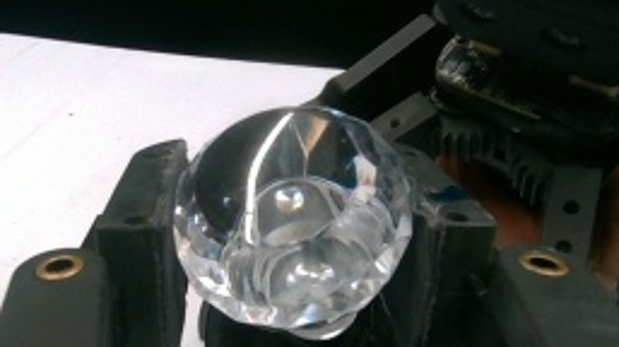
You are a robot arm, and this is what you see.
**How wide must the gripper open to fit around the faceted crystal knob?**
approx. 41mm

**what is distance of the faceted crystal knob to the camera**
approx. 88mm

